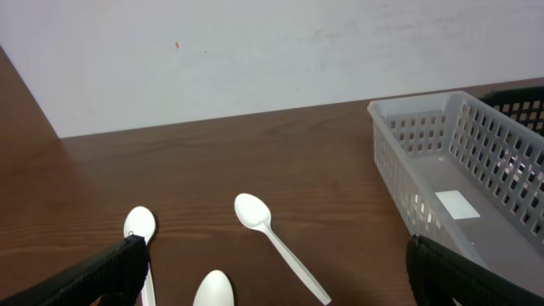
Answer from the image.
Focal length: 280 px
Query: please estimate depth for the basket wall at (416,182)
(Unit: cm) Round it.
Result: 22 cm.
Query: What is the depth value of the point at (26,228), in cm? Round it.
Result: 38 cm.
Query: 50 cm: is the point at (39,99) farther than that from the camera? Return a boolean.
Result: True
